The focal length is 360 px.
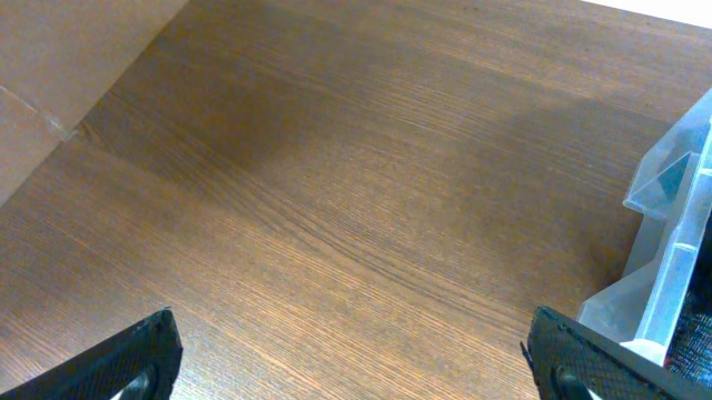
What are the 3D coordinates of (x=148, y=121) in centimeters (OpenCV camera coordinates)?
(-25.4, -9.6, 43.5)

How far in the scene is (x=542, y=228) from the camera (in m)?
0.337

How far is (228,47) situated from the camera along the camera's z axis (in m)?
0.475

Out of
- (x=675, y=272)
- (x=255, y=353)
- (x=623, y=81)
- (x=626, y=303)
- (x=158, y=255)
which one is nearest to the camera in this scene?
(x=675, y=272)

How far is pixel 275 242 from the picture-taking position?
0.357 m

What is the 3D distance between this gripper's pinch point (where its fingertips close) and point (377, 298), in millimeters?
238

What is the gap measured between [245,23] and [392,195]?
1.071ft

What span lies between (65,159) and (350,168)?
34.3 cm

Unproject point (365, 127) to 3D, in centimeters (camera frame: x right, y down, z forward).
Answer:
(0.8, -8.2, 40.3)

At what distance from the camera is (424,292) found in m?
0.324

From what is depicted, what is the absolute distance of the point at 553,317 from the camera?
8.5cm

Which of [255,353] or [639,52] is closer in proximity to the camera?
[255,353]

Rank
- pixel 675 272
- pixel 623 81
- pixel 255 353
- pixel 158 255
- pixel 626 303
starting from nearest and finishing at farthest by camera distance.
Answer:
pixel 675 272 → pixel 626 303 → pixel 255 353 → pixel 158 255 → pixel 623 81

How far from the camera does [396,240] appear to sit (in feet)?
1.136

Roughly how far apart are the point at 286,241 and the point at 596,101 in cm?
36.2

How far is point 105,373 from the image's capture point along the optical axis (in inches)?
2.68

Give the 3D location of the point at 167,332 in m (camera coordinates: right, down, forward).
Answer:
(-0.048, 0.033, 0.090)

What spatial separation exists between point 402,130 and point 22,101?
41.6cm

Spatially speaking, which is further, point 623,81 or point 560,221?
point 623,81

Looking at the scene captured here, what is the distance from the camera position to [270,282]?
1.119 ft

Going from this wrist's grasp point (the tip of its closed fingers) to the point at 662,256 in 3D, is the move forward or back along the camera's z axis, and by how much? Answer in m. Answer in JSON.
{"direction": "forward", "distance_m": 0.096}

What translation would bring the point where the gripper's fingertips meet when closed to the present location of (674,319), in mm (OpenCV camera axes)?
(155, 24, 79)

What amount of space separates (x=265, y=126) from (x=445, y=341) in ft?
0.970

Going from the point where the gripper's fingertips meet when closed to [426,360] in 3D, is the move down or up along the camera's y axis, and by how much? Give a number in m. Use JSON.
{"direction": "down", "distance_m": 0.100}

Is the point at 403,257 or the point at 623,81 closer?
the point at 403,257

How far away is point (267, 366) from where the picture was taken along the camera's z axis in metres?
0.311

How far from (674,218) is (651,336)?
0.232 feet
